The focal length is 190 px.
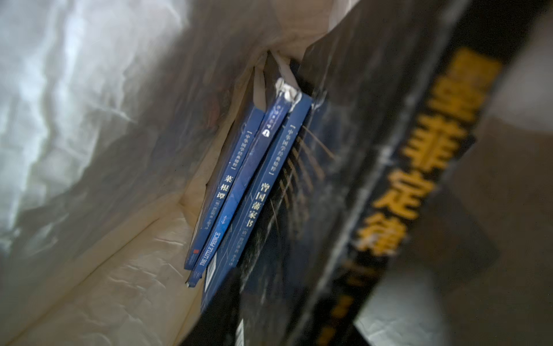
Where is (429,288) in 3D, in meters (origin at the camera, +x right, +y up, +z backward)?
(0.089, -0.063, -0.110)

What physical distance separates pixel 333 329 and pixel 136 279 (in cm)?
21.0

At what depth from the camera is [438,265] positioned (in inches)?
4.29

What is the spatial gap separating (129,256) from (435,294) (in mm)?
257

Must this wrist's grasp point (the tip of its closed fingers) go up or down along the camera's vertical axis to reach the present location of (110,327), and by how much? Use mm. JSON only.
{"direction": "down", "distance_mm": 65}

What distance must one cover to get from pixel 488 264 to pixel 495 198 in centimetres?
3.1

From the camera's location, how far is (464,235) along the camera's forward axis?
104 mm

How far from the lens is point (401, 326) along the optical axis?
4.54 inches

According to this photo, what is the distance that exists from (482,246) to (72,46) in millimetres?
189

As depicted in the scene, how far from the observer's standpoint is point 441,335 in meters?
0.102

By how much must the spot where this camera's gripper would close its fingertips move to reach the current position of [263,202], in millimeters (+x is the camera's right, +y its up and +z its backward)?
(-8, 29, -41)

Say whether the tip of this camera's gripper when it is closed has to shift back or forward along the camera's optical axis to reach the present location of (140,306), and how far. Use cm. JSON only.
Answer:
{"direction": "forward", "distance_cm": 7.7}

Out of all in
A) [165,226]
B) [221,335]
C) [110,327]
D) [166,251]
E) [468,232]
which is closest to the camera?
[221,335]

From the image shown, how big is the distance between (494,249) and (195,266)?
209 millimetres

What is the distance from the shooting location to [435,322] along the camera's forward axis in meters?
0.105

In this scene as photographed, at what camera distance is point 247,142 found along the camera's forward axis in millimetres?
142

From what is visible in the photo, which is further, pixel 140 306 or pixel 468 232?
pixel 140 306

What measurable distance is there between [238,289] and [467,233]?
0.121 metres

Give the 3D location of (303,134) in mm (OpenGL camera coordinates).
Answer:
(16, 18, -109)

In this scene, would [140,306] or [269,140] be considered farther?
[140,306]

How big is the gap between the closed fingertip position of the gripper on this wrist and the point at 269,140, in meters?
0.077

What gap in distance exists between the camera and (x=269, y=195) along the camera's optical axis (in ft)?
0.449

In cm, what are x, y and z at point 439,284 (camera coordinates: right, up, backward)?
(9.2, -5.9, -10.7)

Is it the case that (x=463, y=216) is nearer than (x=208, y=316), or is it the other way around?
(x=208, y=316)

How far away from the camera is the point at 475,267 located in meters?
0.099

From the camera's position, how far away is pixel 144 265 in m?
0.199

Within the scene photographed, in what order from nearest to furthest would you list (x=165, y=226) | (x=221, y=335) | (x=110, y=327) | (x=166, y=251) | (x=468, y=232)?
(x=221, y=335)
(x=468, y=232)
(x=110, y=327)
(x=166, y=251)
(x=165, y=226)
